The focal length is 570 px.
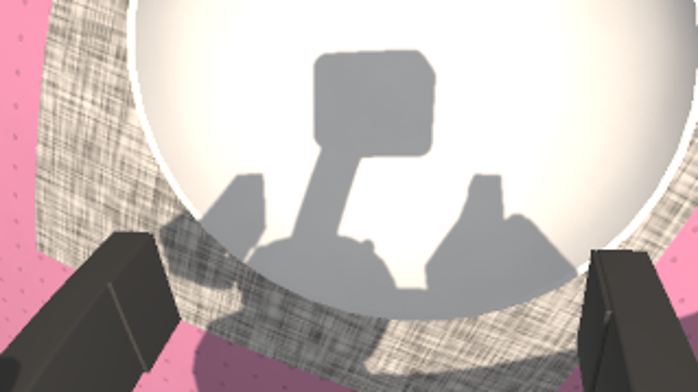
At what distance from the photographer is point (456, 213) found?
8.56 inches

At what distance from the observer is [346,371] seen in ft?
0.958

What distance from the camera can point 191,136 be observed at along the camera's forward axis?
0.204 meters

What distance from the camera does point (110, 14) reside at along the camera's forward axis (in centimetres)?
22.7

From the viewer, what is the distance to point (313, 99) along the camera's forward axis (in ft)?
0.723

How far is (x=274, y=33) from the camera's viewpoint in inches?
8.23

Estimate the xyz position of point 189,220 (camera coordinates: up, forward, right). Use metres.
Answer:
(-0.011, 0.267, -0.076)

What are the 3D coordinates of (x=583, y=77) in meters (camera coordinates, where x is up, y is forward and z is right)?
(0.043, 0.187, 0.081)

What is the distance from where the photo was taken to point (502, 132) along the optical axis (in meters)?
0.210

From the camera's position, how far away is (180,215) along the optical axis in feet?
0.874

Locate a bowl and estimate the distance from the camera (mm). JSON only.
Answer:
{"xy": [416, 62], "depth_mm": 206}
